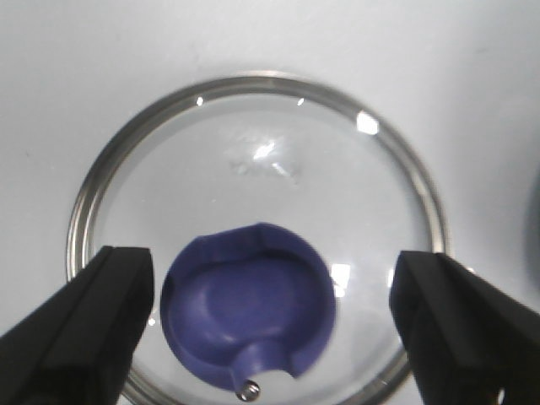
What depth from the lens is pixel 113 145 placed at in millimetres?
195

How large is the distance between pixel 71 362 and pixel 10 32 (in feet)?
0.59

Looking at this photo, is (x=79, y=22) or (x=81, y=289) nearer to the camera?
(x=81, y=289)

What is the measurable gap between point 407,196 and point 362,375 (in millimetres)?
89

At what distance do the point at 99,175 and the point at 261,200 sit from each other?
0.254 feet

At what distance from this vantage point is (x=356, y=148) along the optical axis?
0.626 feet

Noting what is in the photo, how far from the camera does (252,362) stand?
0.481ft

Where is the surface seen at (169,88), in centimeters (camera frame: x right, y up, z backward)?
(-4.7, 4.4, -19.2)

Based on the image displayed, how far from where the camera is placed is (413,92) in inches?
7.39

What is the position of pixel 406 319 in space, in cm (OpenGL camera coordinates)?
(3.1, -3.1, -9.6)

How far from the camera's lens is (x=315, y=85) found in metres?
0.19

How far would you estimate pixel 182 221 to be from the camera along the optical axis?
0.20 meters

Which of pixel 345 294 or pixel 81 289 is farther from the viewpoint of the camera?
pixel 345 294

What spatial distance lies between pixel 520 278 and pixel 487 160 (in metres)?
0.06

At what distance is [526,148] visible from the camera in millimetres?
188

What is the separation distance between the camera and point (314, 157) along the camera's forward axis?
19.2 centimetres

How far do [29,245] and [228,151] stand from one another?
108 millimetres

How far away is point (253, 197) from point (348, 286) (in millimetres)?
62

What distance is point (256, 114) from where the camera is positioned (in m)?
0.19

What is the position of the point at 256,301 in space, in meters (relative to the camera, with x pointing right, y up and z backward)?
(-0.005, -0.043, -0.149)
